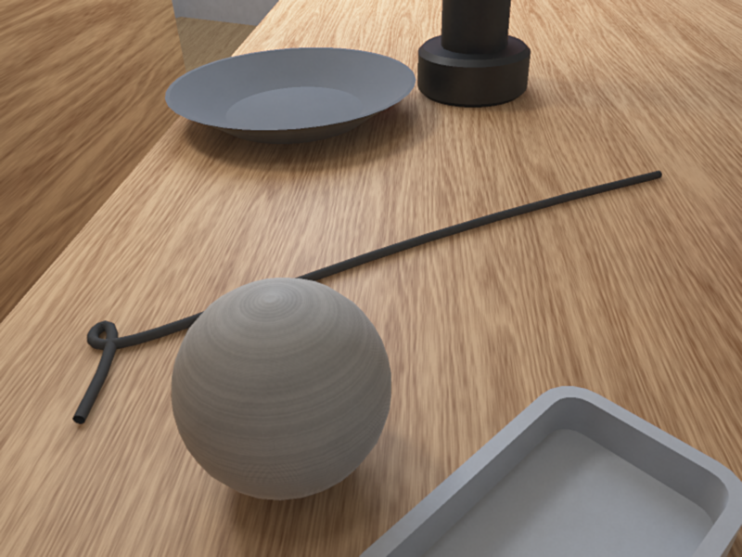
Which would the camera see as farther away: the plate at x=290, y=93 or the point at x=674, y=495? Reply in plain English.
The plate at x=290, y=93, by depth.
How much distance separates the camera from the ball at x=281, y=388 (metres)? Reply in plain English.
Close to 0.166 m.
Compare the depth of the point at x=501, y=507 and the point at x=697, y=246. Which is farther? Reply in plain English.
The point at x=697, y=246 sits farther back.
